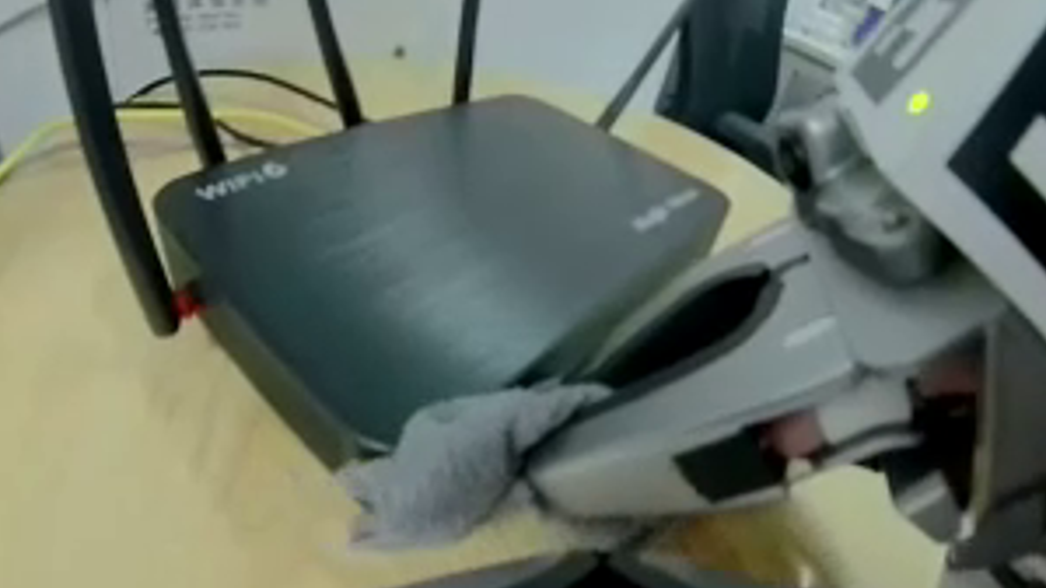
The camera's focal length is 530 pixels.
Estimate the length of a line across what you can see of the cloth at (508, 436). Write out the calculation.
Physical size ≈ 7.8 cm
Endpoints: (359, 519), (600, 385)
Size in pixels = √((600 - 359)² + (519 - 385)²) = 276 px
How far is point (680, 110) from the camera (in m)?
0.944
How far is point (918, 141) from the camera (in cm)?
6.7
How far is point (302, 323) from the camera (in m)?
0.147
